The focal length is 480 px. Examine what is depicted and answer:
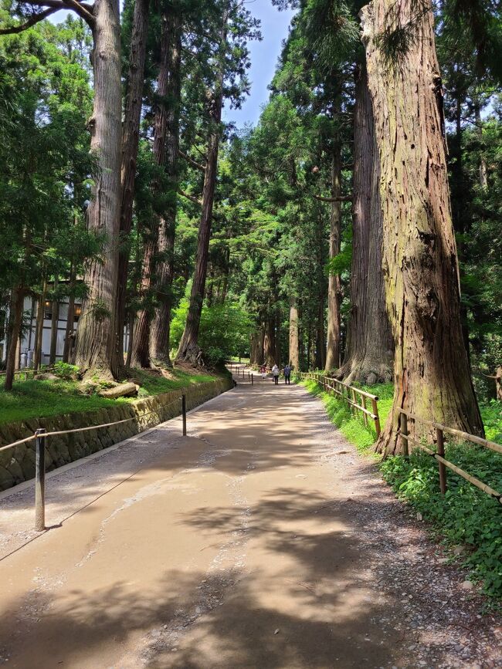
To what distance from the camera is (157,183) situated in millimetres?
17188

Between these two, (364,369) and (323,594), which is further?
(364,369)

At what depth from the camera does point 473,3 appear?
5.87m

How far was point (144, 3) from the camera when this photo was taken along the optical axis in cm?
1508

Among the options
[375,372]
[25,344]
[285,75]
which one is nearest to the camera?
[375,372]

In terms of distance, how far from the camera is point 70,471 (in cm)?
752

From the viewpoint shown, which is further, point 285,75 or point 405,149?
point 285,75

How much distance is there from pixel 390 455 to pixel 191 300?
59.2 feet

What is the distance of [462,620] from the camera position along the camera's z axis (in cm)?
299

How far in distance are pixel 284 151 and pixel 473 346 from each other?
12743 millimetres

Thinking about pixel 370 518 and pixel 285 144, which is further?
pixel 285 144

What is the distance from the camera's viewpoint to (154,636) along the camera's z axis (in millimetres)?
3018

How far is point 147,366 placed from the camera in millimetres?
18203

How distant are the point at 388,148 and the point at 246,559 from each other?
5.75 metres

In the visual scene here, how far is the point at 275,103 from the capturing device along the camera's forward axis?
24.9 m

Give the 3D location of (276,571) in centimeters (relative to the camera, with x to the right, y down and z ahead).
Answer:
(21, 191, 388)

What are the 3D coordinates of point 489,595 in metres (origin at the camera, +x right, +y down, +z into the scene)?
(1.55, 1.70, 3.14)

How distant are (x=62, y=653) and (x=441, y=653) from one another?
7.25 ft

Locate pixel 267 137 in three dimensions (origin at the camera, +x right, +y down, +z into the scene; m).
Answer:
(0.87, -10.28, 25.12)

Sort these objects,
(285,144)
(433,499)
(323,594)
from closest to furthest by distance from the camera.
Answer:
1. (323,594)
2. (433,499)
3. (285,144)

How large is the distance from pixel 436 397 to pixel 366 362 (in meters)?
7.80

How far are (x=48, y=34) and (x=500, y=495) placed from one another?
92.1 ft

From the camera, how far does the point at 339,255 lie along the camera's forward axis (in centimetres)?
1978
